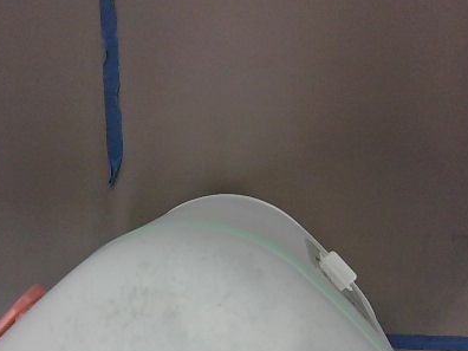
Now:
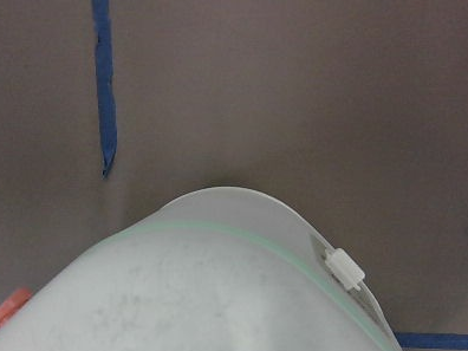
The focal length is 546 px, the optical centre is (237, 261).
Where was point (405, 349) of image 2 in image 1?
[397, 350]
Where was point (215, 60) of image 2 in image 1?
[216, 76]
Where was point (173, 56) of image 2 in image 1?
[176, 71]
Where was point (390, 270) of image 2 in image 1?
[382, 274]
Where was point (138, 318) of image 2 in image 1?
[147, 307]
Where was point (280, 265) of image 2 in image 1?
[276, 261]
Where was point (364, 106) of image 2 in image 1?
[357, 119]
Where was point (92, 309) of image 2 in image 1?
[105, 299]
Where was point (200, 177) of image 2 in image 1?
[201, 186]
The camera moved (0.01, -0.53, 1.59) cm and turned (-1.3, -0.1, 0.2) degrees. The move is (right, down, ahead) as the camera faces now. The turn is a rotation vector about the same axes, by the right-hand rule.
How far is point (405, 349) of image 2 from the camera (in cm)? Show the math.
Match in image 1: (397, 350)
Lens distortion: small
Without the rotation = (397, 350) rotated by (1.3, 0.1, -0.2) degrees = (398, 337)
Disparity in y = 337 − 349 = -12 px
Pixels from centre = 337 − 261 = 76 px
Depth = (focal length × move down − pixels from centre × move ahead) ÷ disparity = (546 × (-0.53) − 76 × 1.59) ÷ (-12) = (-289.38 − 120.84) ÷ (-12) = -410.22 ÷ (-12) = 34.2 cm
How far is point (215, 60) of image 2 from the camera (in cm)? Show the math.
Match in image 1: (216, 76)
Lens distortion: small
Without the rotation = (216, 76) rotated by (1.3, 0.1, -0.2) degrees = (216, 62)
Disparity in y = 62 − 60 = 2 px, too small to triangulate
Depth by eye ≈ 30.2 cm
